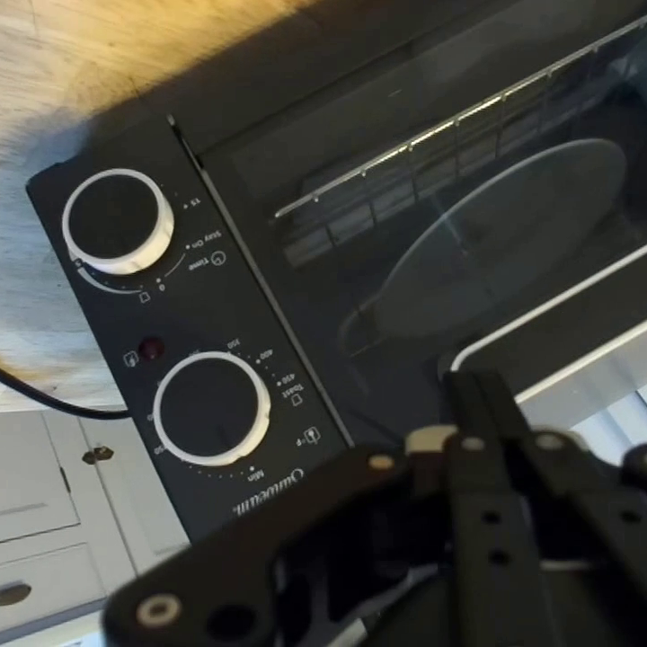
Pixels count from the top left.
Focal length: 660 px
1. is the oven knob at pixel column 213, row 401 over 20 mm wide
Yes.
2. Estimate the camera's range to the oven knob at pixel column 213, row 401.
25.0 cm.
